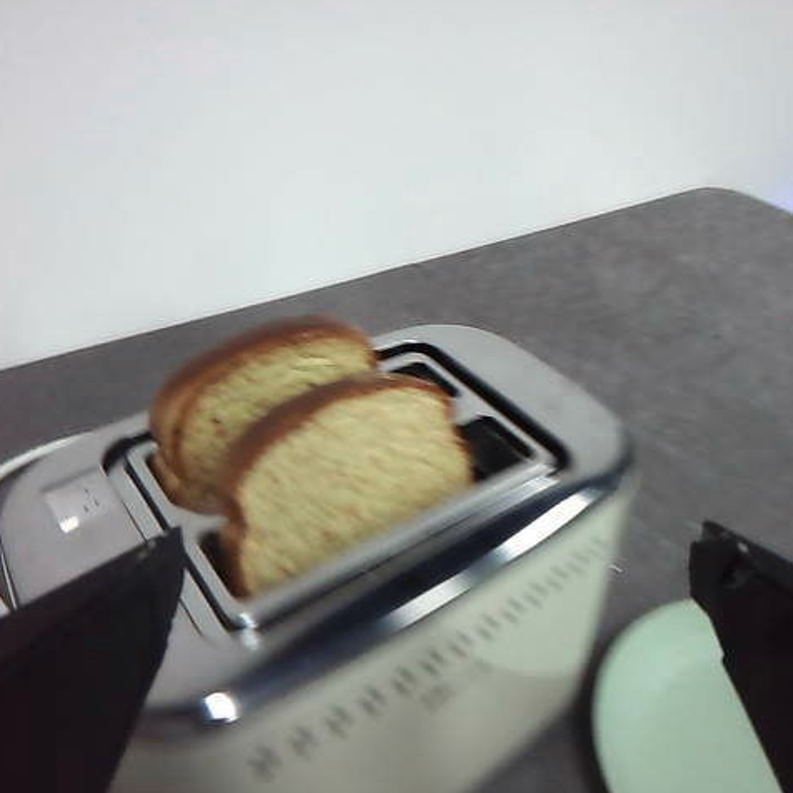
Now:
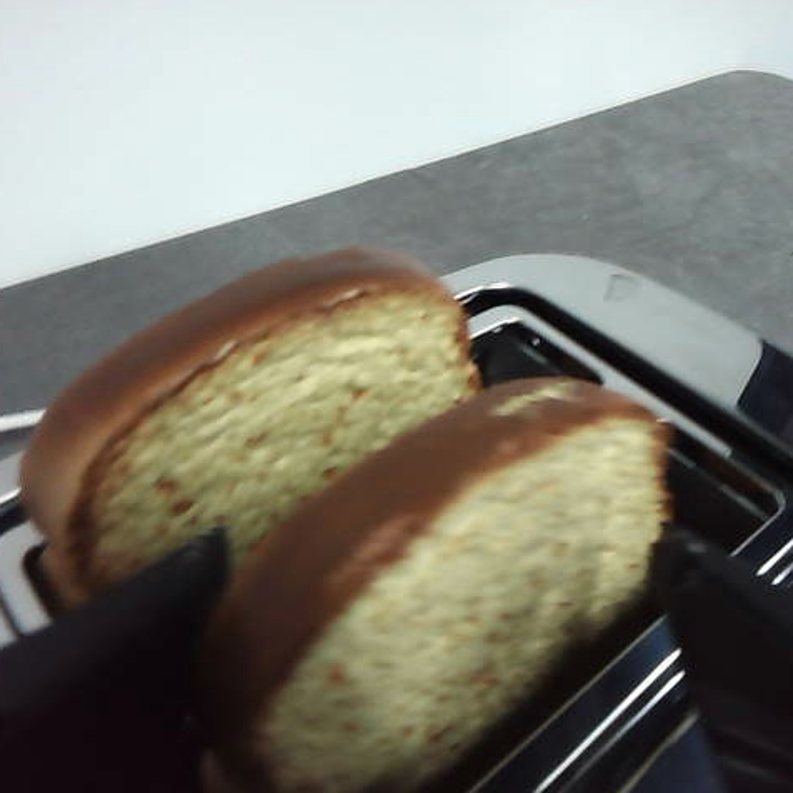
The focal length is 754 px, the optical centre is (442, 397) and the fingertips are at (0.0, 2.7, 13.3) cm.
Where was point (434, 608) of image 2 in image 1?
[320, 461]
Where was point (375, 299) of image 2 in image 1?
[322, 338]
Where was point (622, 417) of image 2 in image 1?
[419, 388]
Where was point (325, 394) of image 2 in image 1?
[295, 384]
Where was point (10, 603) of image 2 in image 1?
[140, 475]
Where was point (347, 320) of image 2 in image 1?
[306, 348]
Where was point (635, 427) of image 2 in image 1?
[430, 396]
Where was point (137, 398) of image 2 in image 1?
[204, 375]
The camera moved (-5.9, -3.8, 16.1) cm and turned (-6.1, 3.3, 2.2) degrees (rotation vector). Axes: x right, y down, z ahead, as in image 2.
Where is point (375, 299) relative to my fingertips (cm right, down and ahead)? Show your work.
In image 1: (322, 338)
Lens distortion: small
Corrected for the turn = (322, 338) rotated by (6.1, -3.3, -2.2) degrees = (271, 261)
Disparity in x = 271 - 375 = -104 px
Pixels from centre = 271 - 442 = -171 px
Depth = (focal length · move right - pixels from centre · move ahead) / disparity = (754 · (-5.9) - (-171) · 16.1) / (-104) = (-4448.6 - (-2753.1)) / (-104) = -1695.5 / (-104) = 16.3 cm
Right of the camera = (x - centre x) · depth / focal length = (375 - 442) · 16.3 / 754 = -1.4 cm
Down from the camera = (y - centre y) · depth / focal length = (299 - 397) · 16.3 / 754 = -2.1 cm
Offset = (right, down, depth) - fingertips = (-1.4, -2.1, 16.3) - (0.0, 2.7, 13.3) = (-1.4, -4.8, 3.0) cm
Would closing now pinch that exact spot? no
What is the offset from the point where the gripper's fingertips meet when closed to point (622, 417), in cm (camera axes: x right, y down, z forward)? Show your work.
In image 1: (419, 388)
Lens distortion: small
Corrected for the turn = (419, 388) rotated by (6.1, -3.3, -2.2) degrees = (373, 309)
Disparity in x = 373 - 622 = -249 px
Pixels from centre = 373 - 442 = -69 px
Depth = (focal length · move right - pixels from centre · move ahead) / disparity = (754 · (-5.9) - (-69) · 16.1) / (-249) = (-4448.6 - (-1110.9)) / (-249) = -3337.7 / (-249) = 13.4 cm
Right of the camera = (x - centre x) · depth / focal length = (622 - 442) · 13.4 / 754 = 3.2 cm
Down from the camera = (y - centre y) · depth / focal length = (417 - 397) · 13.4 / 754 = 0.4 cm
Offset = (right, down, depth) - fingertips = (3.2, 0.4, 13.4) - (0.0, 2.7, 13.3) = (3.2, -2.3, 0.1) cm
Would closing now pinch that exact spot? no
